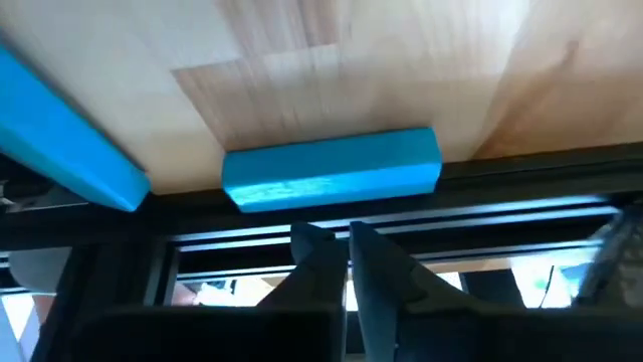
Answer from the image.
Estimate how far from the lens the spot at pixel x=362, y=135 is. In inches, please.
Answer:
About 4.7 in.
Estimate how far from the lens the spot at pixel x=225, y=225 is. In inches, please.
Answer:
About 5.3 in.
Estimate how far from the lens the long blue wooden bar at x=332, y=170 is. In inches, please.
Answer:
About 4.4 in.
Estimate how far from the lens the spot at pixel x=317, y=54 is. In inches, please.
Answer:
About 3.6 in.
